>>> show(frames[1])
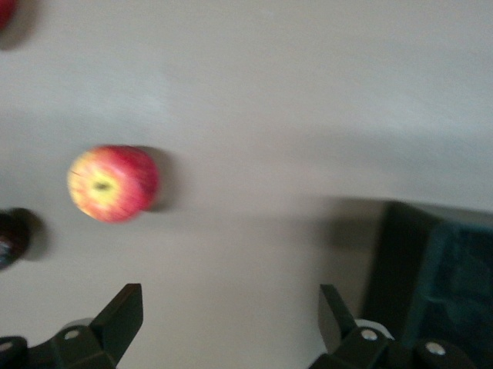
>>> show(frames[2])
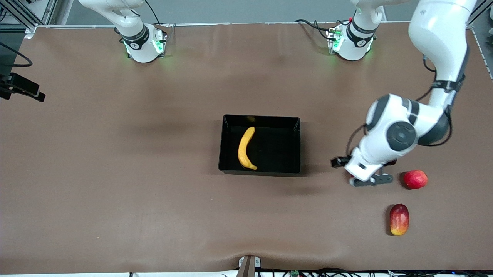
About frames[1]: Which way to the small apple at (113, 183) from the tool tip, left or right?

Left!

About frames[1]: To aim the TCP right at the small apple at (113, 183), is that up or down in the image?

Nudge it up.

